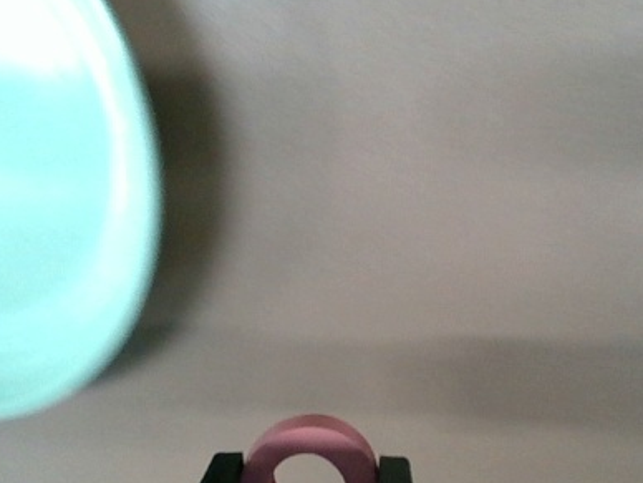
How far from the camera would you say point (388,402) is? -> roughly 8.9 in
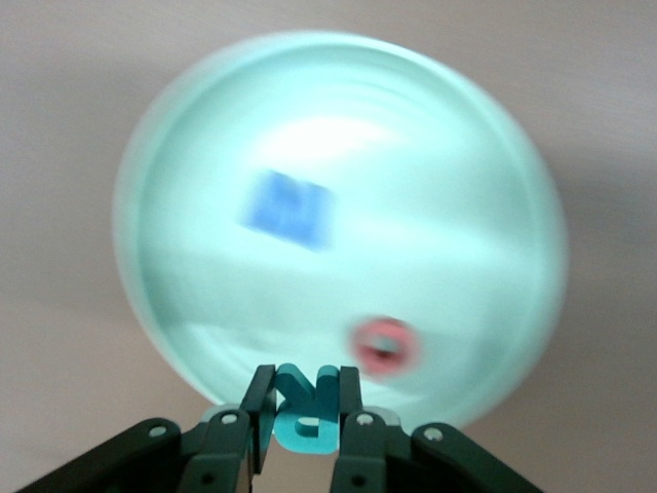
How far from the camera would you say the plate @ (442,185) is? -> roughly 7.1 in
